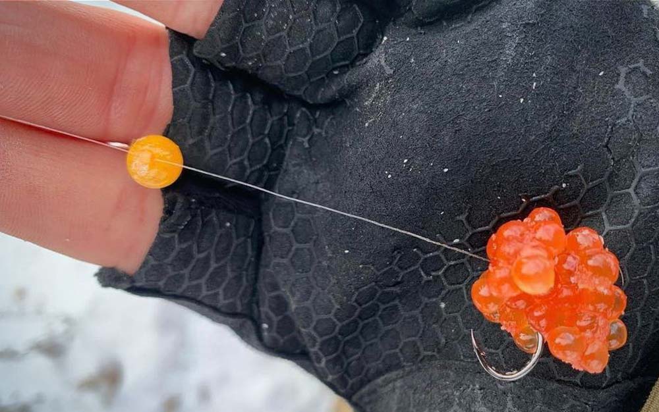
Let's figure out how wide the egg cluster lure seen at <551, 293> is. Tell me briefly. roughly 0.021 m
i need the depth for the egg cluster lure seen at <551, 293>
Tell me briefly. 0.113 m.
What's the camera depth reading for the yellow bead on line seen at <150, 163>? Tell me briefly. Maybe 0.128 m.
